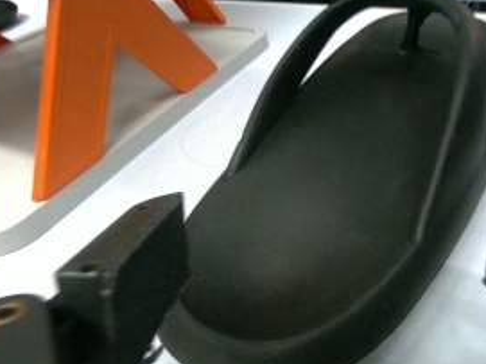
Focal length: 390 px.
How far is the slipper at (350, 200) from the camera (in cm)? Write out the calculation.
True span ≈ 9.4 cm
Endpoints: (243, 138), (446, 256)
Span in pixels = √((446 − 243)² + (256 − 138)²) = 235 px
Distance from the camera = focal length × true span ÷ span in pixels = 390 × 9.4 ÷ 235 = 15.6 cm
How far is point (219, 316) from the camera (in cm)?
11.5
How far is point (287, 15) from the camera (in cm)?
37.8
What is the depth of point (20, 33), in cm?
41.7
